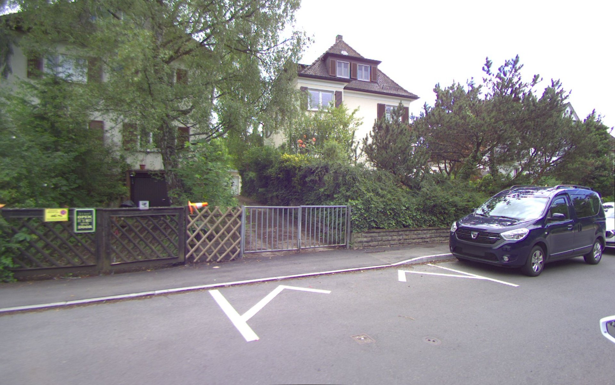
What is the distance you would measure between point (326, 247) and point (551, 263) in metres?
5.20

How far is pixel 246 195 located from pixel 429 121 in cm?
1469

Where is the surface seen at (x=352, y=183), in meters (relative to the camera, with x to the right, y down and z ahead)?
(1.20, -0.31, 8.75)

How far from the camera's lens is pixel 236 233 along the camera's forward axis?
6.66 meters

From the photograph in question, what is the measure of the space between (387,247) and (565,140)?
35.1 ft

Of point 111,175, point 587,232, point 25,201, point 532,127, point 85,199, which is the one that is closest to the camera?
point 25,201

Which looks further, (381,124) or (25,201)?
(381,124)

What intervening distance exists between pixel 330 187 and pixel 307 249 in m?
2.28

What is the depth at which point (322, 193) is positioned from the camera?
984 cm

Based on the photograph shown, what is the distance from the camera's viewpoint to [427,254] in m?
7.43

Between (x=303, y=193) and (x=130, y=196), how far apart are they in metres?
9.62

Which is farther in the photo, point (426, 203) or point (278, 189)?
point (278, 189)

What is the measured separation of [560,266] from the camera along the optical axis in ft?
23.0

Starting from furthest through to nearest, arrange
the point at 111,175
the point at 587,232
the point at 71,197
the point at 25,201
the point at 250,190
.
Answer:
the point at 250,190, the point at 111,175, the point at 71,197, the point at 587,232, the point at 25,201

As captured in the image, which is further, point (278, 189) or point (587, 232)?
point (278, 189)

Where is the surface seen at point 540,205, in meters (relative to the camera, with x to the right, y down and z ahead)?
(4.85, 0.22, 6.62)

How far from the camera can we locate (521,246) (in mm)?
6110

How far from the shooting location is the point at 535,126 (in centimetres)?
1198

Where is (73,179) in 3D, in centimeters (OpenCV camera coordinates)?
(-700, -44, 934)

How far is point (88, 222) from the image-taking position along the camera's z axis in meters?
5.54

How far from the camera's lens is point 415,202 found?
935 cm

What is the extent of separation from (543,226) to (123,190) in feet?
46.3

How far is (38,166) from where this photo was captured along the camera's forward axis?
20.5 feet
